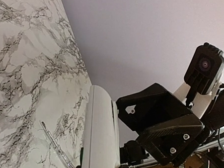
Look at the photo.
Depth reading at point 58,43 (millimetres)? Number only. 474
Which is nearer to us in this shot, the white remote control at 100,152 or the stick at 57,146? white remote control
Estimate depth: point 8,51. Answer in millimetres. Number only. 246
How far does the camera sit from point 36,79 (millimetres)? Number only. 312
